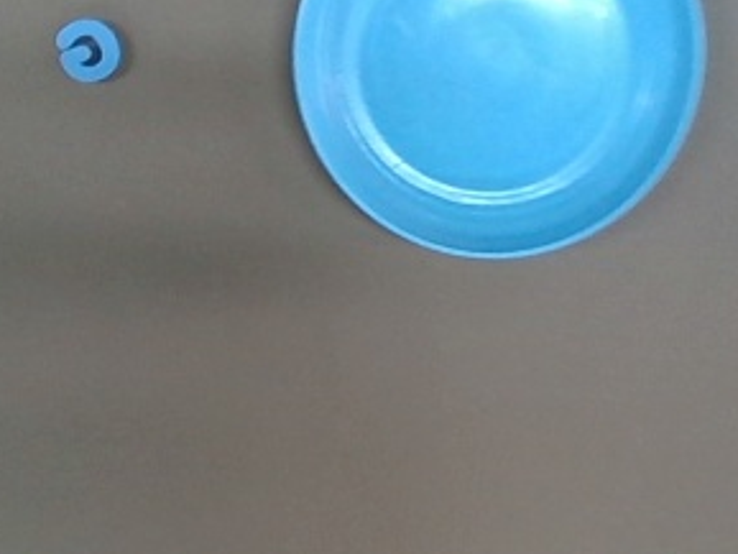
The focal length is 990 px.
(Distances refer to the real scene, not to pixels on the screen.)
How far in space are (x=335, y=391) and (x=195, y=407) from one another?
0.257 ft

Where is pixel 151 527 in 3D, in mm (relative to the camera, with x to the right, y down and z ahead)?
(-123, 142, 574)

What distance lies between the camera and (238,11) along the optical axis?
0.49m

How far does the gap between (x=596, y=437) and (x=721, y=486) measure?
78 millimetres

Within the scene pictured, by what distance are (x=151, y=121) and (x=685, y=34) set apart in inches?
10.69

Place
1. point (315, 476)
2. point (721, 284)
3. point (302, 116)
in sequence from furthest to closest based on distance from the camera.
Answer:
point (315, 476) → point (721, 284) → point (302, 116)

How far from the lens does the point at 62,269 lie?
0.53 m

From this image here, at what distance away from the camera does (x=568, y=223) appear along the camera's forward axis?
19.62 inches

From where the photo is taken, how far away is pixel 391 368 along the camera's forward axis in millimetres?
543

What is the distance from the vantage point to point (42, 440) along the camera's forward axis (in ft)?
1.84

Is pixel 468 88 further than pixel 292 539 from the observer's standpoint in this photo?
No

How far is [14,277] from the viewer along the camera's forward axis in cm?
53.6

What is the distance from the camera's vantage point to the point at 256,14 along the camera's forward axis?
49.4 cm

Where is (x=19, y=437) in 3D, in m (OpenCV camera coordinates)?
(-0.195, 0.089, 0.561)

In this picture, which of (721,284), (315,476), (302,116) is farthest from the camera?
(315,476)

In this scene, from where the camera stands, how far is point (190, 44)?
49.9 cm

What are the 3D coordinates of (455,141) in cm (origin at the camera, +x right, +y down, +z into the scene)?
(4.5, -7.0, 50.4)

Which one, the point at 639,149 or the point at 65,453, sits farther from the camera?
the point at 65,453

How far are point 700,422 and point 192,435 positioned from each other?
0.925 ft

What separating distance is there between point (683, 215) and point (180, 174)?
0.868 feet

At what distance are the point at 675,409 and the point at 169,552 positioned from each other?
29.8cm

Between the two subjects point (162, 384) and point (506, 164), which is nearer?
point (506, 164)

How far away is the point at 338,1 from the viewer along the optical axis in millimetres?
478
